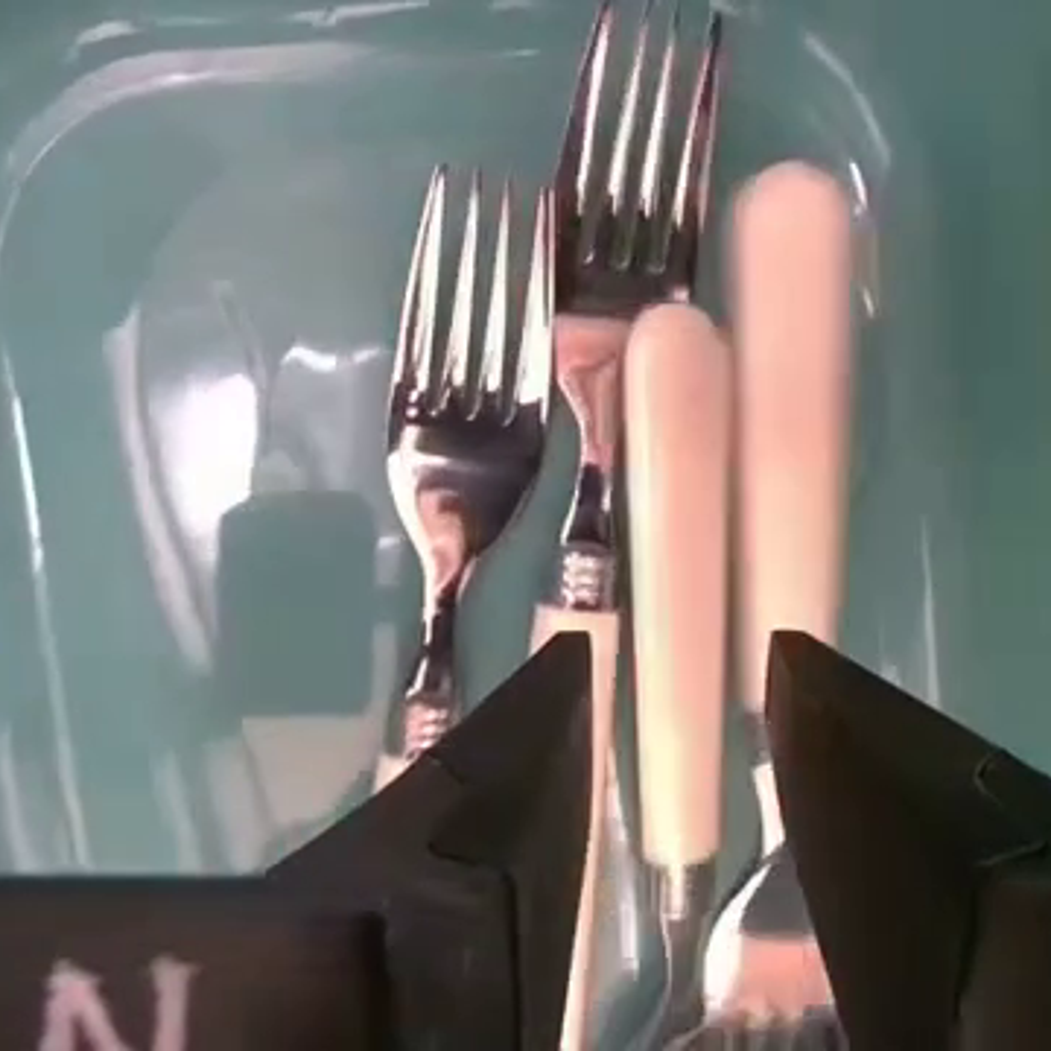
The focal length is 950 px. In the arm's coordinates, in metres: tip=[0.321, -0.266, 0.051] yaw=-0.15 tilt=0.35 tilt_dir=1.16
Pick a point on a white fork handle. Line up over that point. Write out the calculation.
White fork handle: at (675, 500)
Where the gripper would land: (663, 640)
Offset right in the image ≈ 0.001 m
Offset up in the image ≈ 0.020 m
Image right, in the arm's axes = (cos(yaw), sin(yaw)) = (cos(-0.15), sin(-0.15)) = (0.989, -0.149)
Image up, in the arm's axes = (-sin(yaw), cos(yaw)) = (0.149, 0.989)
Move = offset right × image right + offset up × image up = 0.001 × (0.989, -0.149) + 0.020 × (0.149, 0.989) = (0.004, 0.020) m
New position = tip + move = (0.321, -0.266) + (0.004, 0.020) = (0.325, -0.246) m
Distance to move = √(0.004² + 0.020²) = 0.02040 m
Lined up before the move (within 0.02 m)? 0.02040 ≥ 0.02, so no
